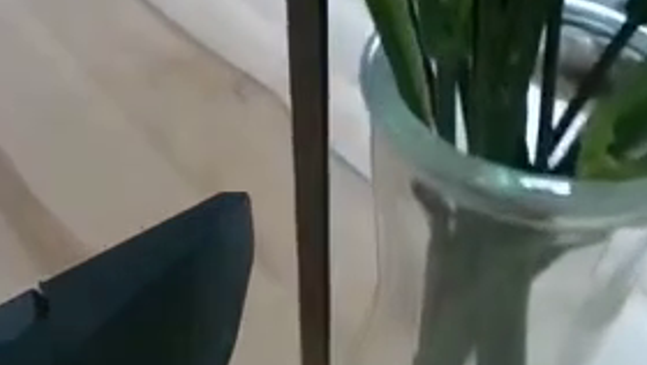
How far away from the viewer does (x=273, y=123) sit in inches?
12.68

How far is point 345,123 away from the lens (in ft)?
1.051

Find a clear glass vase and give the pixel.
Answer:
(516,225)

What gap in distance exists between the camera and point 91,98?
1.088ft

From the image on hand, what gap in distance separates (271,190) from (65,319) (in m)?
0.218

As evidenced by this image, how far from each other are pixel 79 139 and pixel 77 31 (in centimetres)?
8.3

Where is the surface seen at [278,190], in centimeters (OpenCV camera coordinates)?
(-1.6, 0.2, 29.2)

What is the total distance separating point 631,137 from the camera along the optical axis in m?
0.083

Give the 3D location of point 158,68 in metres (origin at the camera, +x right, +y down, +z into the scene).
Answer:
(-0.072, -0.052, 0.350)

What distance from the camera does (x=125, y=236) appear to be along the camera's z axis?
0.274 meters

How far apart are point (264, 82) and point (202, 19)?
62mm

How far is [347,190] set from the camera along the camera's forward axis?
0.293 meters

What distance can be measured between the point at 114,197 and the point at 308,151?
0.154m

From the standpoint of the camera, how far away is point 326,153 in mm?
152

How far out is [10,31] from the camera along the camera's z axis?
0.368m
